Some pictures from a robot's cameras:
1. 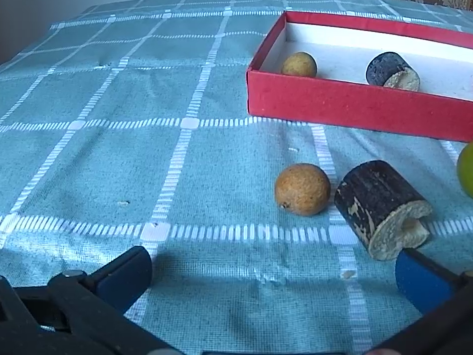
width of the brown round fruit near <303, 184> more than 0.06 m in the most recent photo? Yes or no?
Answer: no
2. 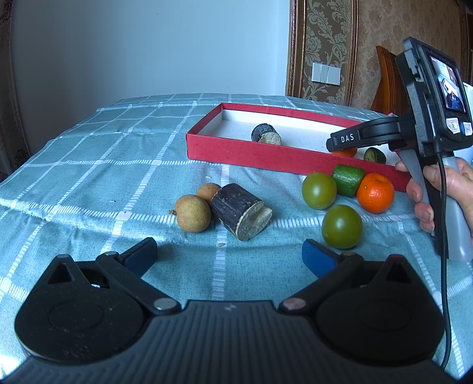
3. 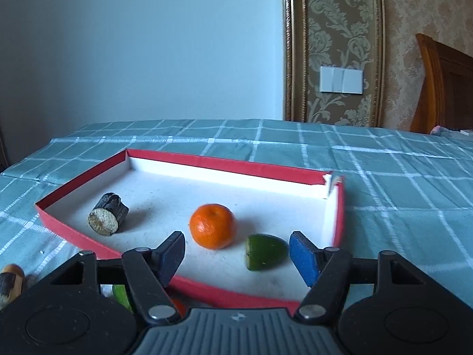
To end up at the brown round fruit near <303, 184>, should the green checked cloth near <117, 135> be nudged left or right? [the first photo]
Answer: right
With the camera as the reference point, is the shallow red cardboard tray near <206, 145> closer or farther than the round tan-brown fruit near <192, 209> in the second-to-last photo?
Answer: farther
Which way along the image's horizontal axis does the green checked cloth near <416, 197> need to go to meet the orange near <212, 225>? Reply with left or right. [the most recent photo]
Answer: left
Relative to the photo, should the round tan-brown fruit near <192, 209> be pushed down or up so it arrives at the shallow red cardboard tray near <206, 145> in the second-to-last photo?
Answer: up
